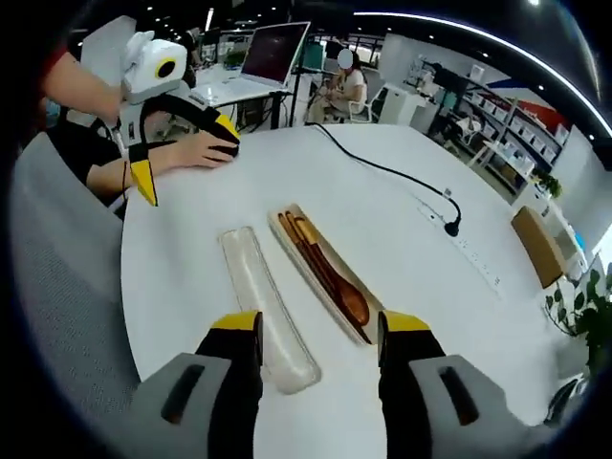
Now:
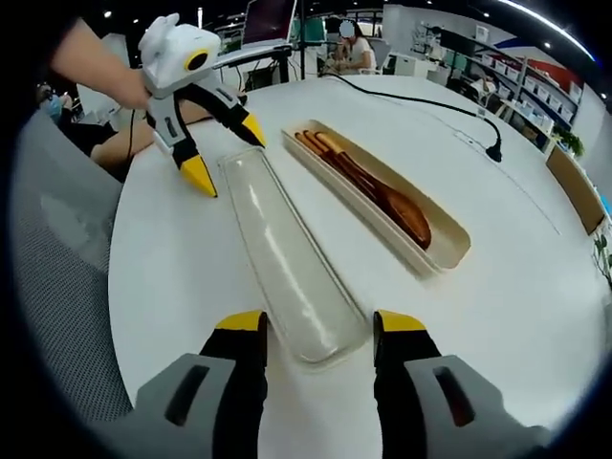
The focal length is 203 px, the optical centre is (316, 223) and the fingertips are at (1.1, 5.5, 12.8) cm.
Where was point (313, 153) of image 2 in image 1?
[290, 240]
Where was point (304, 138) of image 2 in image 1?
[286, 220]
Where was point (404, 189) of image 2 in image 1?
[355, 283]
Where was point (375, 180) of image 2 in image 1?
[335, 273]
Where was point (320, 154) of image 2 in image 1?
[297, 242]
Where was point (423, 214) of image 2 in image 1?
[366, 302]
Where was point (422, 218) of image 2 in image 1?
[365, 304]
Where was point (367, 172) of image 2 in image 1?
[331, 265]
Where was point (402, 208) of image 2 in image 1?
[350, 297]
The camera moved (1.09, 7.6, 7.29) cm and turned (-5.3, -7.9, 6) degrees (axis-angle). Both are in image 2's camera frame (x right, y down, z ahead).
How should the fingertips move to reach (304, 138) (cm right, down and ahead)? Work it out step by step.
Match in image 1: (286, 220)
Lens distortion: too large to triangulate
Depth by eye ≈ 23.8 cm
Right of the camera ≈ -1.5 cm
Down from the camera ≈ -10.6 cm
Offset = (right, down, depth) - fingertips = (-1.5, -10.6, 23.8) - (1.1, 5.5, 12.8) = (-2.6, -16.1, 11.0) cm
If I closed now, would that point be between the fingertips? no
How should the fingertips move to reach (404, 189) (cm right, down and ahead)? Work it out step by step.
Match in image 1: (355, 283)
Lens distortion: too large to triangulate
Depth by eye ≈ 16.8 cm
Right of the camera ≈ 7.9 cm
Down from the camera ≈ -3.0 cm
Offset = (right, down, depth) - fingertips = (7.9, -3.0, 16.8) - (1.1, 5.5, 12.8) = (6.8, -8.5, 4.0) cm
If I closed now, would that point be between the fingertips? no
